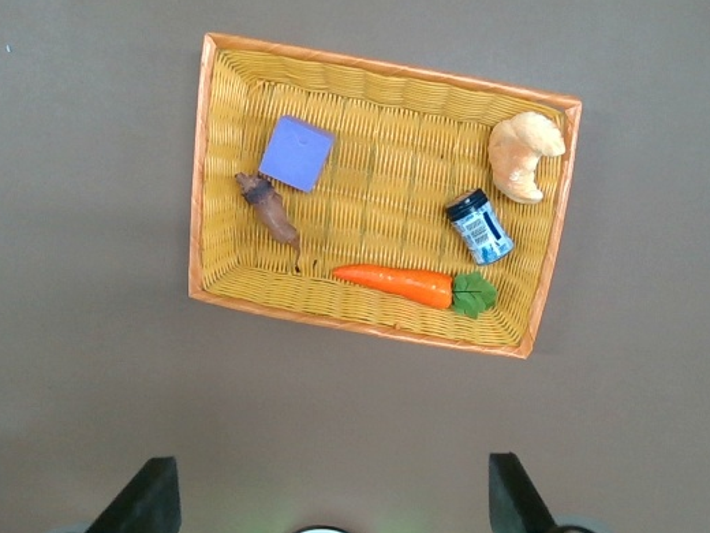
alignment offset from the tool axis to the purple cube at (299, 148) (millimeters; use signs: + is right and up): [-59, +140]
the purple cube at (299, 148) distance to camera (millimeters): 549
